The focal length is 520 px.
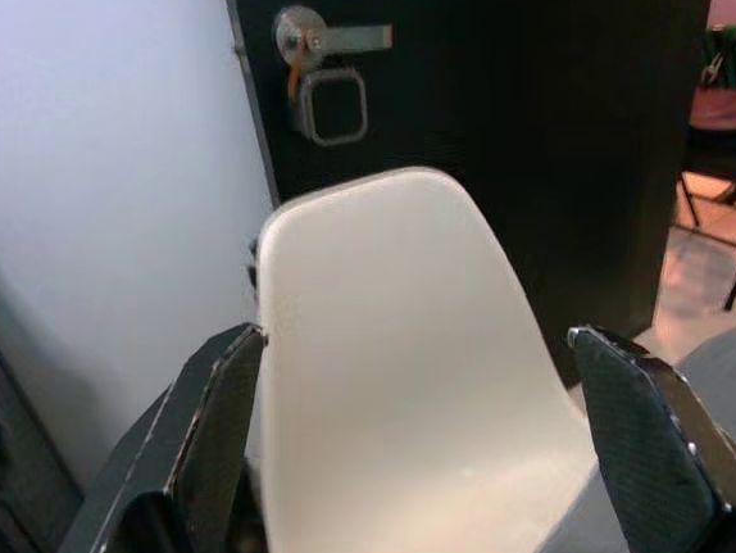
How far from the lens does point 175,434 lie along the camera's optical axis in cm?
7.4

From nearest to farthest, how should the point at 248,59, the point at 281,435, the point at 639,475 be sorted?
the point at 639,475 < the point at 281,435 < the point at 248,59

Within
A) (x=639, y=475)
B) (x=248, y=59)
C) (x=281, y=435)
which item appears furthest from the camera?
(x=248, y=59)

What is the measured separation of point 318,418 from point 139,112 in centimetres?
43.9

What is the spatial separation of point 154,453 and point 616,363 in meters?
0.075

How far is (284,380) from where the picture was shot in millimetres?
430

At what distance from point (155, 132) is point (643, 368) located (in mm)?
679

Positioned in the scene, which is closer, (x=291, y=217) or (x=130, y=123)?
(x=291, y=217)

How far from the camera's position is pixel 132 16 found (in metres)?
0.593

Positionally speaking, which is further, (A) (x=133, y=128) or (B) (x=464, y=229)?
(A) (x=133, y=128)

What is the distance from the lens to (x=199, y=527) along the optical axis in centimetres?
7.1

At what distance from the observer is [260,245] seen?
0.423m

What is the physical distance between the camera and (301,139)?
2.015 ft

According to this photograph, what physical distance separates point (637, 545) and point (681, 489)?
0.017m

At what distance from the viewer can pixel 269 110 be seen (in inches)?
23.32

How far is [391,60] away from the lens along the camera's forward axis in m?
0.625

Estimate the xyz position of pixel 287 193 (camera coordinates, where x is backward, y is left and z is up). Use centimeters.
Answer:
(-64.9, 9.8, 10.4)

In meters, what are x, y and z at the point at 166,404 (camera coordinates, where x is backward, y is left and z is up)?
(-0.079, 0.030, -0.019)

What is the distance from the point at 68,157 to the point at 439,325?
479 mm

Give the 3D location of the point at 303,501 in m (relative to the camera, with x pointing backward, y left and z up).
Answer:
(-0.455, 0.055, -0.193)

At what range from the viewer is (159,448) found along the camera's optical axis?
0.236 ft

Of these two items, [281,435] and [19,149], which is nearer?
[281,435]
